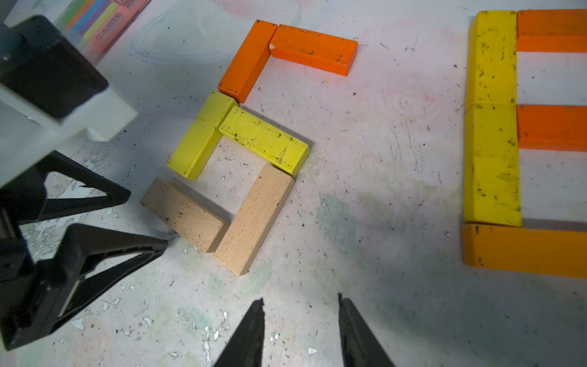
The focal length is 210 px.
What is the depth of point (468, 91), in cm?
18.0
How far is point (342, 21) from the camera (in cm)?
23.1
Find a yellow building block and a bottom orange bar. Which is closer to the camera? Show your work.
Yellow building block: pixel (284, 150), depth ≈ 18.9 cm
Bottom orange bar: pixel (512, 249), depth ≈ 14.0 cm
Compare the depths: 14.0 < 18.9
Answer: bottom orange bar
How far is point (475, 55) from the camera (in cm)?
18.0
